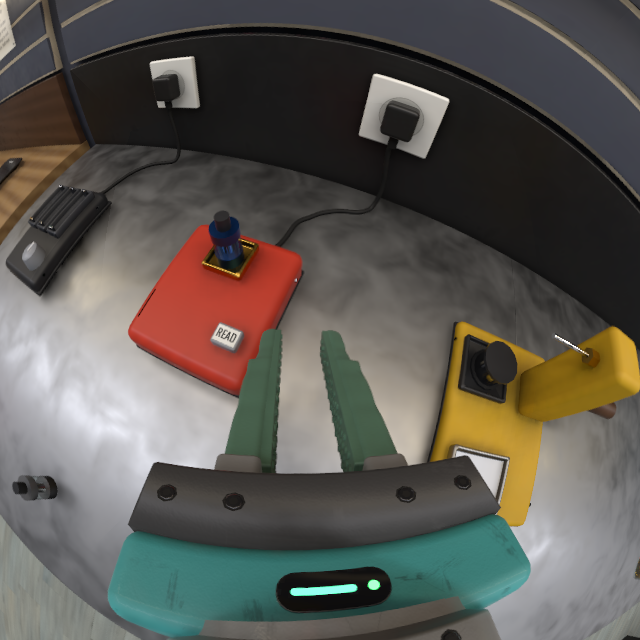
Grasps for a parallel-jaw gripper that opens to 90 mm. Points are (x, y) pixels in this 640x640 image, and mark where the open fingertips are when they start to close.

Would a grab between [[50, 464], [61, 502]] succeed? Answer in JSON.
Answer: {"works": false, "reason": "misses"}

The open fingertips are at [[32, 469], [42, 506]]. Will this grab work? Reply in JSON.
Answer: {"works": true}

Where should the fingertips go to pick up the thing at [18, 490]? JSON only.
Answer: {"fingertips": [[33, 465], [43, 510]]}

